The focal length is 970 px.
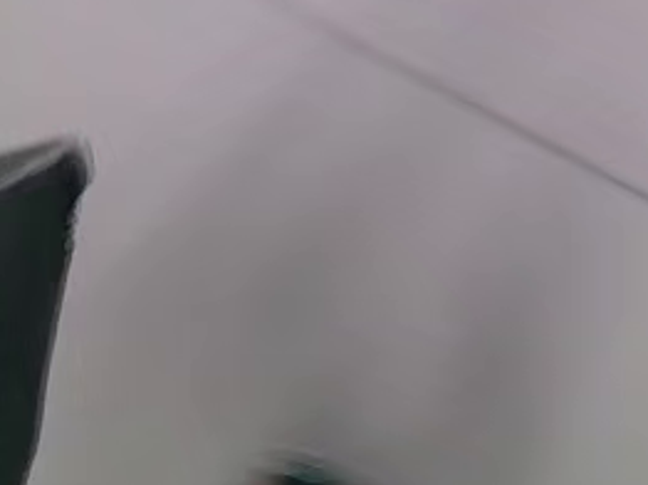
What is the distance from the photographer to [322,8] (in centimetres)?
27.6

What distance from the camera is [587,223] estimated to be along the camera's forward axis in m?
0.241

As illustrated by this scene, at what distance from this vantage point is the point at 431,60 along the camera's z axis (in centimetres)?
26.8

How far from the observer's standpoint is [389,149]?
25.3 centimetres

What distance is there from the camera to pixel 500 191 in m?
0.247

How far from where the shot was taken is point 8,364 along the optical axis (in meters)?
0.081

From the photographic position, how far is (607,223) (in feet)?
0.791
